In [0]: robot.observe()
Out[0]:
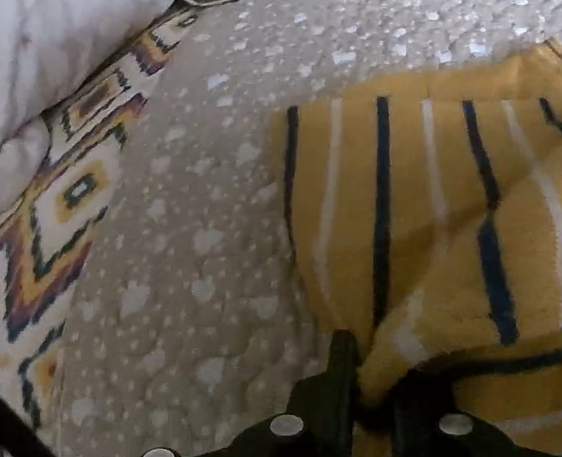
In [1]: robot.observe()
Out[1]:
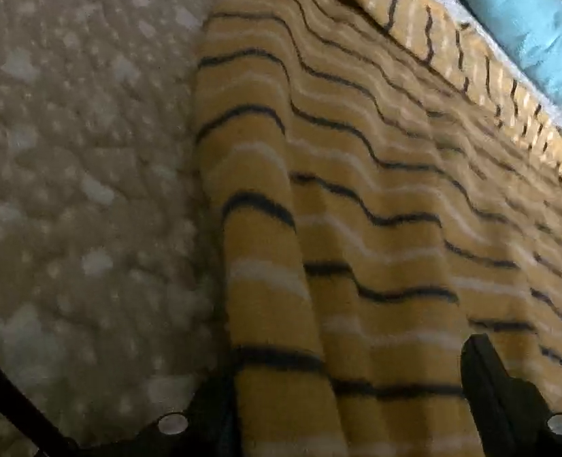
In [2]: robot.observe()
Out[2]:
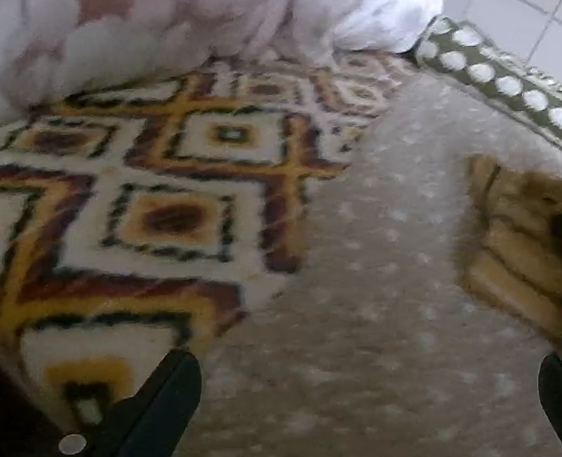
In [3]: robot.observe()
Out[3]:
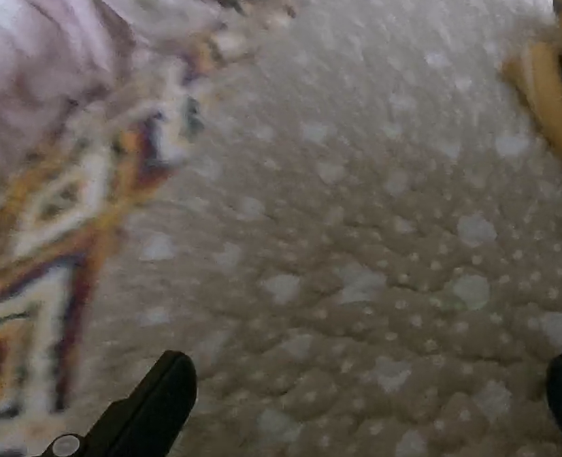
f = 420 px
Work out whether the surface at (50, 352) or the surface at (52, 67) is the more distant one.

The surface at (52, 67) sits farther back.

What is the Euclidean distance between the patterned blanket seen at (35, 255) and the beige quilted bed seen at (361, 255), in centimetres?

I get 19.7 cm.

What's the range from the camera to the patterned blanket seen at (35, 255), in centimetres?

Estimated at 22.5 cm.

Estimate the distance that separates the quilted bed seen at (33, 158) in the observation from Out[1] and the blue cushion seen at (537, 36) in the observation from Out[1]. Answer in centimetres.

Straight line: 69.3 cm.

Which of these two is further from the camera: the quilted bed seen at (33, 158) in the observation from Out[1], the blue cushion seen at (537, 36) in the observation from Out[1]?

The blue cushion sits farther back.

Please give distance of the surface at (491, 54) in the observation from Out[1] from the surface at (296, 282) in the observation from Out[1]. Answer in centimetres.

~46.8 cm

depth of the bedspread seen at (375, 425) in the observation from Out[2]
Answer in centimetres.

17.0 cm, roughly.

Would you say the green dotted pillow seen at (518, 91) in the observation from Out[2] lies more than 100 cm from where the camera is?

No

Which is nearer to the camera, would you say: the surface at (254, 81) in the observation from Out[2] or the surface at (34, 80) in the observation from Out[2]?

Pretty sure it's the surface at (34, 80) in the observation from Out[2].

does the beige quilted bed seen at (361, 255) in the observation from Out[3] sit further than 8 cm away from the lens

Yes

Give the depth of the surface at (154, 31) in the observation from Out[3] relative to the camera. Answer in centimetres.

Maybe 36.9 cm.

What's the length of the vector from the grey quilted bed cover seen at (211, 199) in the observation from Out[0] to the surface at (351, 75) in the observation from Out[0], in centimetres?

Around 12.1 cm.

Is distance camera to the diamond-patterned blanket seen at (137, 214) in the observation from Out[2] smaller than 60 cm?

Yes

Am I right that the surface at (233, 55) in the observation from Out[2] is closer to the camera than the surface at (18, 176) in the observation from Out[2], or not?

No

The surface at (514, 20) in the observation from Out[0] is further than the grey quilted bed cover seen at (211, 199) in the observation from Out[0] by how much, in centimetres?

4.3 cm.

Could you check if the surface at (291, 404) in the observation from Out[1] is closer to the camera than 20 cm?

Yes

